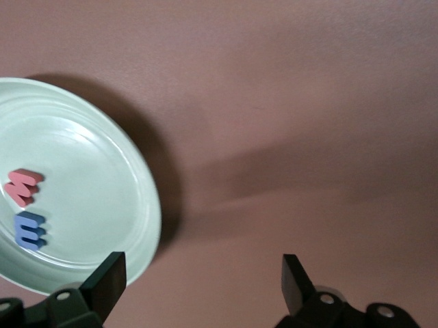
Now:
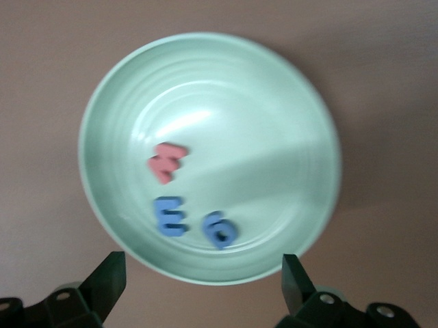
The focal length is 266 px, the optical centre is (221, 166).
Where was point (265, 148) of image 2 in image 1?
[109, 179]
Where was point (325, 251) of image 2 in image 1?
[174, 268]
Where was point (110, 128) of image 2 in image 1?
out of view
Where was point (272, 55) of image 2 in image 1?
[90, 105]
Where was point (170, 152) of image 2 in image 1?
[24, 178]
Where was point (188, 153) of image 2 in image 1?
[43, 179]
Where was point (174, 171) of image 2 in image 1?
[30, 196]
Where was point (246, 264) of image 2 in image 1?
hidden
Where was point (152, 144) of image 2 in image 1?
[6, 170]
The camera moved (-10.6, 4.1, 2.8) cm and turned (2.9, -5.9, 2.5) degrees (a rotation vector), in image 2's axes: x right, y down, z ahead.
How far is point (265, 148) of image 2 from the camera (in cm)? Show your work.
Match in image 1: (109, 179)
Lens distortion: small
Without the rotation = (109, 179) rotated by (-2.9, 5.9, -2.5) degrees = (141, 196)
Parallax in x = 141 − 265 = -124 px
Pixels from centre = 141 − 221 = -80 px
Depth = (focal length × move right − pixels from centre × move ahead) ÷ parallax = (266 × (-10.6) − (-80) × 2.8) ÷ (-124) = (-2819.6 − (-224)) ÷ (-124) = -2595.6 ÷ (-124) = 20.9 cm
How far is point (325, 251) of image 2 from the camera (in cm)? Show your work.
Match in image 1: (174, 268)
Lens distortion: small
Without the rotation = (174, 268) rotated by (-2.9, 5.9, -2.5) degrees = (206, 284)
Parallax in x = 206 − 325 = -119 px
Pixels from centre = 206 − 221 = -15 px
Depth = (focal length × move right − pixels from centre × move ahead) ÷ parallax = (266 × (-10.6) − (-15) × 2.8) ÷ (-119) = (-2819.6 − (-42)) ÷ (-119) = -2777.6 ÷ (-119) = 23.3 cm
